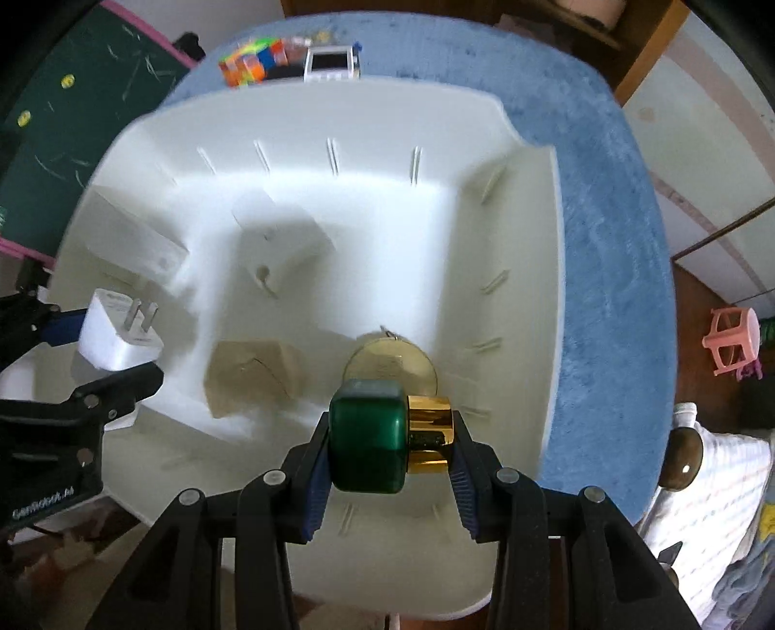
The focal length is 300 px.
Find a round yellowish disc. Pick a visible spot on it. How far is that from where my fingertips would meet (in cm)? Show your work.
Where the fingertips would meet: pixel (394, 425), depth ≈ 12.9 cm
Round yellowish disc: pixel (392, 364), depth ≈ 15.7 cm
Ahead = object depth − fingertip depth = 15.7 − 12.9 = 2.8 cm
Right of the fingertips ≈ -0.1 cm
Down from the fingertips ≈ -2.5 cm
Straight-line distance = √(ahead² + right² + down²) = √(2.8² + (-0.1)² + (-2.5)²) = 3.8 cm
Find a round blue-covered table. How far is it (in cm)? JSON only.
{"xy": [610, 204], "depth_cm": 19.5}
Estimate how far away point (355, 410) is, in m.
0.097
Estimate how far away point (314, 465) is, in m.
0.084
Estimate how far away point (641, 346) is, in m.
0.178
